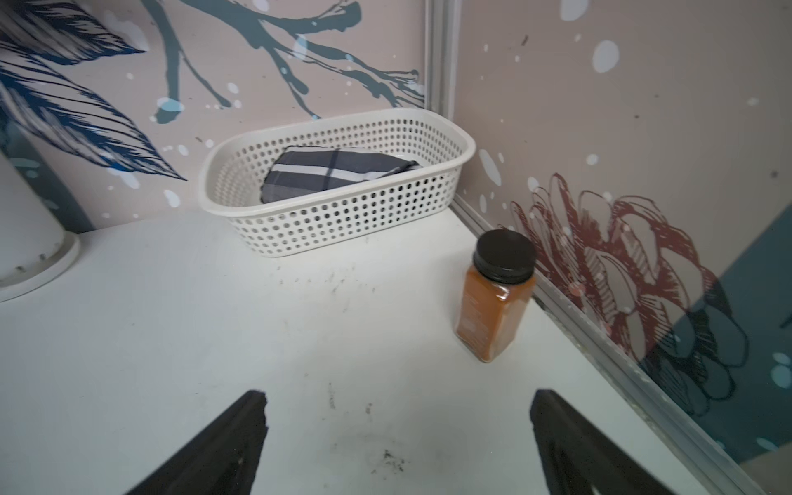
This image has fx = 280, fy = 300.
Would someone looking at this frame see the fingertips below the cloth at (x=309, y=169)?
yes

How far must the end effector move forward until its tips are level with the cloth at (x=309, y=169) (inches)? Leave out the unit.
14.4

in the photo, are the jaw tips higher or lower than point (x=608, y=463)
higher

